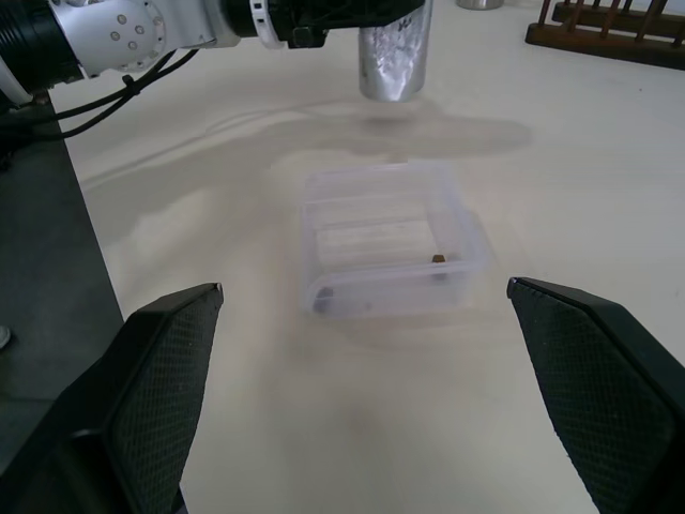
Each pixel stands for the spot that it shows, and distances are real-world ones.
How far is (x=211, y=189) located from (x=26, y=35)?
156 millimetres

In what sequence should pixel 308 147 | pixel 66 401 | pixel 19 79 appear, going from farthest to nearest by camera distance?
pixel 308 147 > pixel 19 79 > pixel 66 401

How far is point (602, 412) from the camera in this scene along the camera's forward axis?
0.068 m

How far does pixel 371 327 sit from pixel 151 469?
200mm

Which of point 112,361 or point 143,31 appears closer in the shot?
point 112,361

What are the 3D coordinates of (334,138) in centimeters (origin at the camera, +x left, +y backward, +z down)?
(0.1, -41.2, -11.2)

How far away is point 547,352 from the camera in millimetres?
86

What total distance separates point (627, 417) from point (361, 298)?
21.2 centimetres

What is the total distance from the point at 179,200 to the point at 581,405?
0.343 m

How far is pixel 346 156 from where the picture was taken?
15.39 inches

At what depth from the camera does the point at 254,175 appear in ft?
1.234

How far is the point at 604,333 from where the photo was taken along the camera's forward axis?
0.228 ft

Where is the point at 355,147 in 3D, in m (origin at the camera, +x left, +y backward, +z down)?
(-0.019, -0.400, -0.101)

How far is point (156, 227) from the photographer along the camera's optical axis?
33.9 centimetres

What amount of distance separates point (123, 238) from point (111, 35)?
143 mm

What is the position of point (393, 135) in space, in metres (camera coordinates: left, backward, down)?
(-0.056, -0.414, -0.116)

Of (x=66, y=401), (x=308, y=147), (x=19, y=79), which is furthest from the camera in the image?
(x=308, y=147)

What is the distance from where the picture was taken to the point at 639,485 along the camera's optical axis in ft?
0.199

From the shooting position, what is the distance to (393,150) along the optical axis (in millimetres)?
395

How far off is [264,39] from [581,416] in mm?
300

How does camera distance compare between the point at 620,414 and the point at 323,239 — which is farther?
the point at 323,239

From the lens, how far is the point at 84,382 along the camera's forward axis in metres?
0.061

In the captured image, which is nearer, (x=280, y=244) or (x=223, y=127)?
(x=280, y=244)
